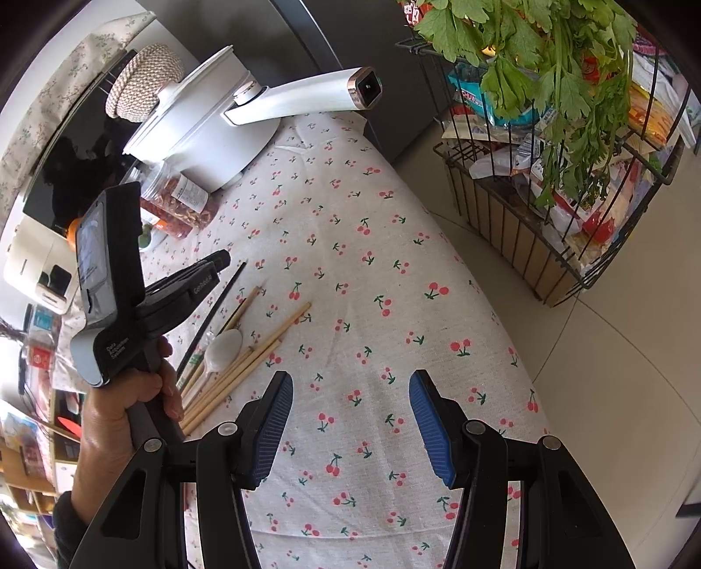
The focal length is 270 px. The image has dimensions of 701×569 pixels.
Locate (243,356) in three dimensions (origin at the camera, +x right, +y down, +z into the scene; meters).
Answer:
(-0.103, 0.046, 0.239)

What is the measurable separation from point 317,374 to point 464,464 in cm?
15.5

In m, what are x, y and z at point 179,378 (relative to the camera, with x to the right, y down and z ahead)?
(-0.213, 0.086, 0.276)

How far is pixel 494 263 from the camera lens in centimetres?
46.6

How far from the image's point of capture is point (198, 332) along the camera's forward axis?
10.95 inches

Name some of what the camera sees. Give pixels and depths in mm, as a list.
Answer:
- tablecloth (394, 307): 197 mm
- white spoon (226, 346): 248 mm

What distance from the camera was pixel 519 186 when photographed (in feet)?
0.856

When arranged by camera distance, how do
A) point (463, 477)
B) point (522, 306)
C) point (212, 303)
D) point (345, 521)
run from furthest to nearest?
point (522, 306) → point (212, 303) → point (345, 521) → point (463, 477)

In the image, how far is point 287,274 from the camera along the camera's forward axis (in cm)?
25.4

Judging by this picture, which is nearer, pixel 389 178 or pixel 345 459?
pixel 345 459

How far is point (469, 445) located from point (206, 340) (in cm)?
28.9

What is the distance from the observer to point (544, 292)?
0.352 metres

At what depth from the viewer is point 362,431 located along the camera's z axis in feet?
0.579

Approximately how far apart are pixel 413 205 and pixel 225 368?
0.783ft

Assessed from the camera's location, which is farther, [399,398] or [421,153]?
[421,153]

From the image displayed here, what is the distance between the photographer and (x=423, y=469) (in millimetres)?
150

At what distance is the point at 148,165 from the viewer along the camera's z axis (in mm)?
266

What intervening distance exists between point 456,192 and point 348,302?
0.341 m
